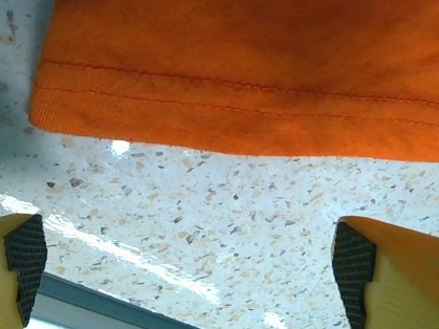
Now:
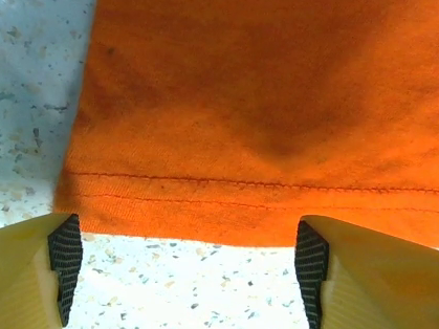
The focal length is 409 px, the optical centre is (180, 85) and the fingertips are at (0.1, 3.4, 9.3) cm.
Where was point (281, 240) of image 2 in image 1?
[273, 148]
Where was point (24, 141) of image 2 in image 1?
out of view
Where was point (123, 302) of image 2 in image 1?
[103, 215]
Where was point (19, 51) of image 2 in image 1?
out of view
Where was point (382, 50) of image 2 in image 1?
out of view
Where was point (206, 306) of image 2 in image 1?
[190, 220]
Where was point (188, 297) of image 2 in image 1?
[171, 210]
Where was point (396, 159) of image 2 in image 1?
[396, 65]
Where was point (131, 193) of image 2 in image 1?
[118, 90]
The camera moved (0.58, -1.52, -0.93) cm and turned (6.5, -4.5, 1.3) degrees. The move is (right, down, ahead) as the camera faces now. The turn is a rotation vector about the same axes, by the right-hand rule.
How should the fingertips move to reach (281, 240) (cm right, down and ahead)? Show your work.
Match in image 1: (273, 148)
Lens distortion: small
With the camera's turn undone = (273, 148) rotated by (-6.5, 4.5, -1.3) degrees = (312, 196)
Parallax in y = 196 - 240 = -44 px
Pixels from centre = 196 - 85 = 111 px
Depth = (focal length × move down - pixels from centre × move ahead) / parallax = (409 × (-1.52) - 111 × (-0.93)) / (-44) = (-621.68 - (-103.23)) / (-44) = -518.45 / (-44) = 11.8 cm
Right of the camera = (x - centre x) × depth / focal length = (281 - 180) × 11.8 / 409 = 2.9 cm
Down from the camera = (y - centre y) × depth / focal length = (240 - 85) × 11.8 / 409 = 4.5 cm
Offset = (right, down, depth) - fingertips = (2.9, 4.5, 11.8) - (0.1, 3.4, 9.3) = (2.8, 1.1, 2.5) cm
Between the fingers? no
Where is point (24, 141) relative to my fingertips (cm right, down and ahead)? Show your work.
Match in image 1: out of view, so can't triangulate
Depth by eye ≈ 9.7 cm
Right of the camera = (x - centre x) × depth / focal length = (24 - 180) × 9.7 / 409 = -3.7 cm
Down from the camera = (y - centre y) × depth / focal length = (141 - 85) × 9.7 / 409 = 1.3 cm
Offset = (right, down, depth) - fingertips = (-3.7, 1.3, 9.7) - (0.1, 3.4, 9.3) = (-3.8, -2.1, 0.4) cm
Between the fingers? maybe
